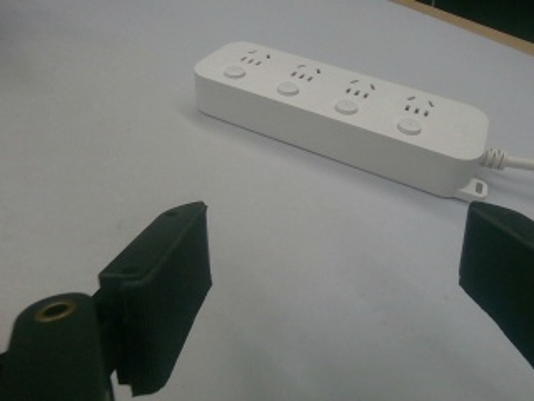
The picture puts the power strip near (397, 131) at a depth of 22.3 centimetres.
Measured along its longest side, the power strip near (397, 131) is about 19.8 centimetres.
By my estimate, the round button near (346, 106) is 23.5 centimetres from the camera.
